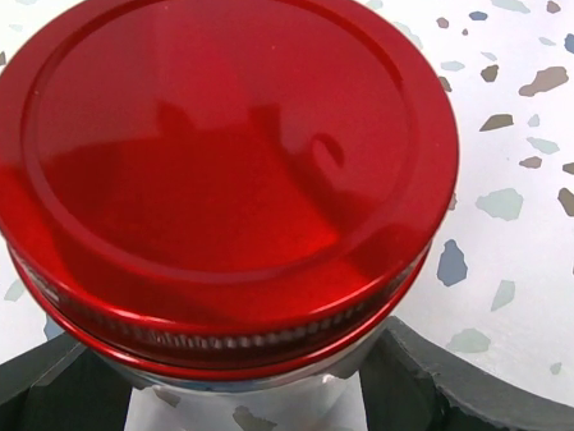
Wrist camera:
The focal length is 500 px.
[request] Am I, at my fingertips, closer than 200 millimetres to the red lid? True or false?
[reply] true
